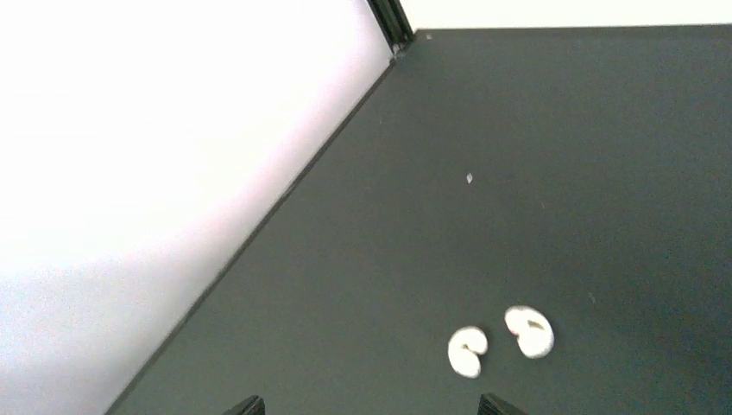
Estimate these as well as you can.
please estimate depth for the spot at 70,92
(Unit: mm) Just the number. 319
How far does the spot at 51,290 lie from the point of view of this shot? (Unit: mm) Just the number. 352
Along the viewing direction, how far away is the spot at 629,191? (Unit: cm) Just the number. 25.3
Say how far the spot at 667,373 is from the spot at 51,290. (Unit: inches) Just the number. 19.0
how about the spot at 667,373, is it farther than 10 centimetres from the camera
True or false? True
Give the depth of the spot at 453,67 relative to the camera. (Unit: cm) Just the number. 42.1
